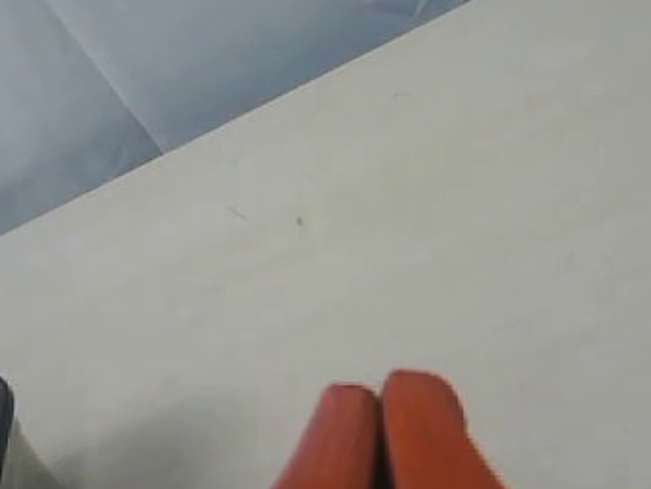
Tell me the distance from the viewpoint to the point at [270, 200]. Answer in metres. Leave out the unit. 0.587
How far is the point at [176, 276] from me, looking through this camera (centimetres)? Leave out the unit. 57.1
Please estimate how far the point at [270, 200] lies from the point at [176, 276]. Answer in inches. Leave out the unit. 2.8
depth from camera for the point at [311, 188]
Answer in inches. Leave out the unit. 22.6
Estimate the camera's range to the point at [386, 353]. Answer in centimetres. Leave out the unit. 42.7
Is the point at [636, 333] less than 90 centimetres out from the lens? yes
